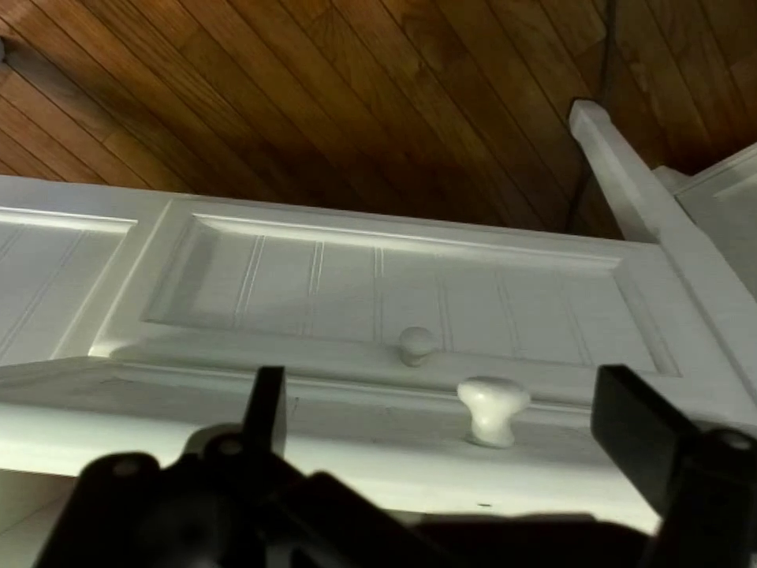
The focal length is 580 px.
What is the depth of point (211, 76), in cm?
91.6
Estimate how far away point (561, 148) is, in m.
1.000
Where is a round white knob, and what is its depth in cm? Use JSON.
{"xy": [494, 397], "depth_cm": 23.4}
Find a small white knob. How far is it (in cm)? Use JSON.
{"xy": [417, 340], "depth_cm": 39.4}
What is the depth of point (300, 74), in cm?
91.6
